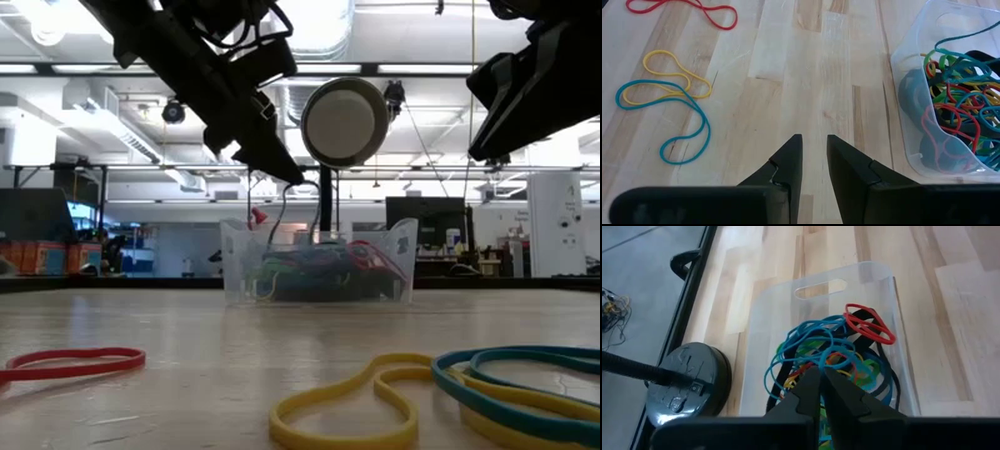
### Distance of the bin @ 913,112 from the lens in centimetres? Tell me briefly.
From the viewpoint of this photo, the bin @ 913,112 is 23.7 centimetres away.

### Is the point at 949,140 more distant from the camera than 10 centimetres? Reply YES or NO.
YES.

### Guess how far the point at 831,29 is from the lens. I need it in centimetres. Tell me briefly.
The point at 831,29 lies at roughly 29.5 centimetres from the camera.

